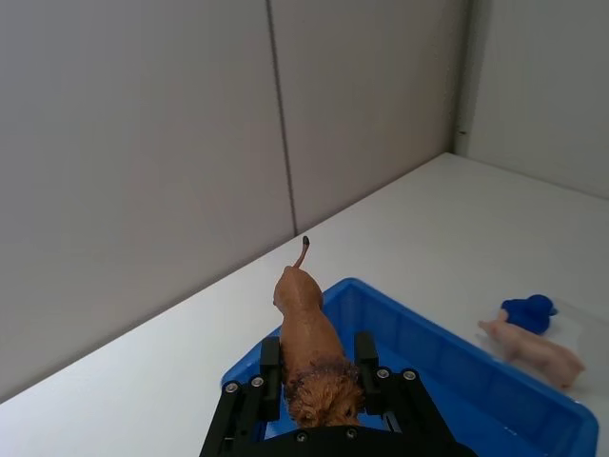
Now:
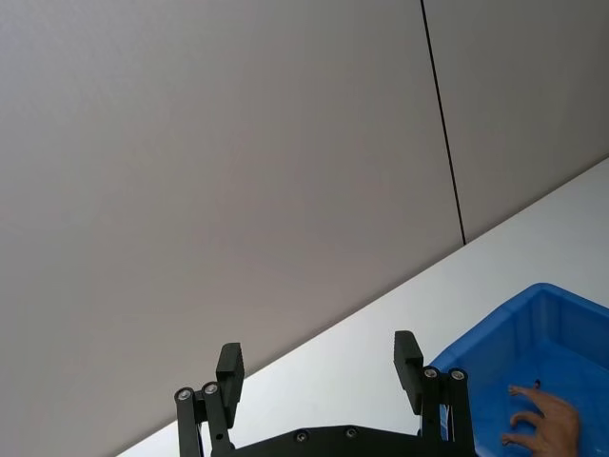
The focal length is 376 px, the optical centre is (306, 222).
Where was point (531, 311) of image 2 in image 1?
[339, 304]
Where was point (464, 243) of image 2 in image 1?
[296, 234]
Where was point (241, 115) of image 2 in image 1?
[36, 68]
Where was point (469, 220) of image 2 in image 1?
[302, 212]
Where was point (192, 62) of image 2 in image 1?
out of view
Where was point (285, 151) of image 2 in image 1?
[99, 122]
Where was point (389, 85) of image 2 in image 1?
[229, 67]
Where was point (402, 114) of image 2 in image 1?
[241, 101]
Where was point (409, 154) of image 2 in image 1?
[246, 143]
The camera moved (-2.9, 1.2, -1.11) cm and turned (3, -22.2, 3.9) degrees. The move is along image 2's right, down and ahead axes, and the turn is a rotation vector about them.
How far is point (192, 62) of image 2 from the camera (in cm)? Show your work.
Match in image 1: out of view, so can't triangulate
Depth by eye ≈ 34.3 cm
